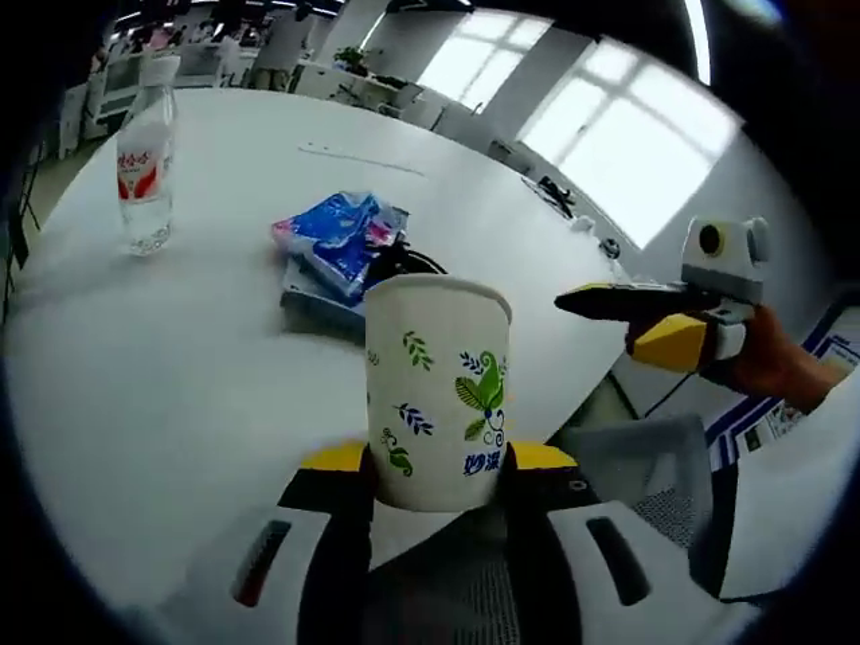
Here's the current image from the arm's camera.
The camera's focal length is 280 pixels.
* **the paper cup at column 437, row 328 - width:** 0.05 meters.
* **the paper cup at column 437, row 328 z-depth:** 0.09 meters.
